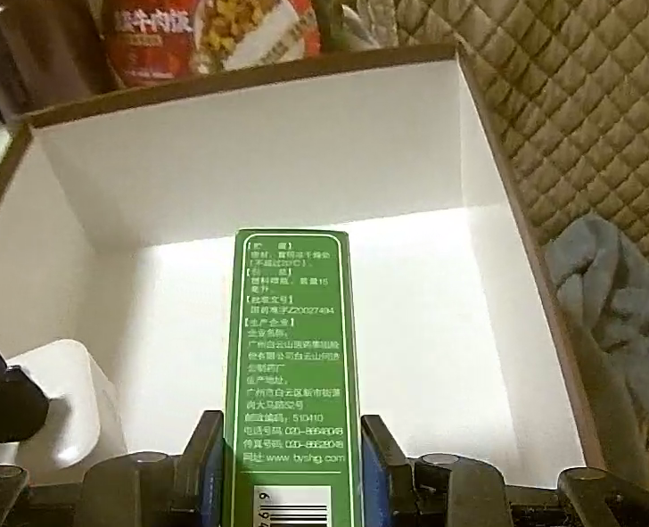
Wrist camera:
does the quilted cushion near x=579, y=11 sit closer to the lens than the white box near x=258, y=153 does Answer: no
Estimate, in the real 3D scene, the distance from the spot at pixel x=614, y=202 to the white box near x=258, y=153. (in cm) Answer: Approximately 44.2 centimetres.
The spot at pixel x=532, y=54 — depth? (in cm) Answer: The camera is 54.9 centimetres from the spot at pixel x=532, y=54.
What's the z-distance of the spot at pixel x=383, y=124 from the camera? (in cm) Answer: Close to 35.8 centimetres.
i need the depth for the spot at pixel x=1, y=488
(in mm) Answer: Looks like 79 millimetres.
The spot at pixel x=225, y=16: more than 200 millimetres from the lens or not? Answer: yes
